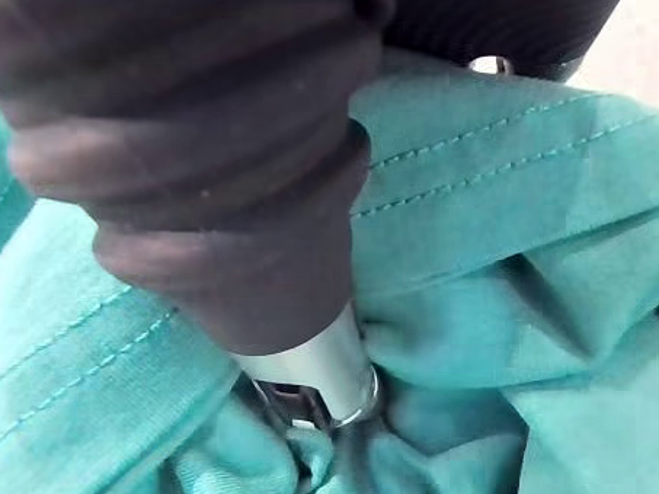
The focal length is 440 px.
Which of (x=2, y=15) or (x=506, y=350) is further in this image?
(x=506, y=350)

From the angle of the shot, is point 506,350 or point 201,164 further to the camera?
point 506,350

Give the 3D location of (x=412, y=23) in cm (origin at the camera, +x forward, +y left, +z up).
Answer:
(7.7, -1.4, 3.7)

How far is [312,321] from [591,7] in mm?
69

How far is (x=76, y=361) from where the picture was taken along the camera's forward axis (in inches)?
2.80

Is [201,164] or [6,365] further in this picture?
[6,365]

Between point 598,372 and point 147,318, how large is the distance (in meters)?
0.08

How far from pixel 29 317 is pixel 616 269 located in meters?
0.10

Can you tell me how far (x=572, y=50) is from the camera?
8.1 cm

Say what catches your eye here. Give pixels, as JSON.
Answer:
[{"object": "teal cloth", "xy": [589, 304]}]

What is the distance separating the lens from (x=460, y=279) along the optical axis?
0.08m

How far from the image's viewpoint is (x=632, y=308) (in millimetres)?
74

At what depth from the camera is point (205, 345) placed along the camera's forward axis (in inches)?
3.01

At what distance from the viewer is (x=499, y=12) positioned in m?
0.08

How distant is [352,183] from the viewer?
6.5cm

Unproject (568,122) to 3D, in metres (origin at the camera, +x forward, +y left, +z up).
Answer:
(0.079, -0.043, 0.022)

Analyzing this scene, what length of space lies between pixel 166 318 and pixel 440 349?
1.93 inches

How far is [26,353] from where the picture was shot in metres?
0.07
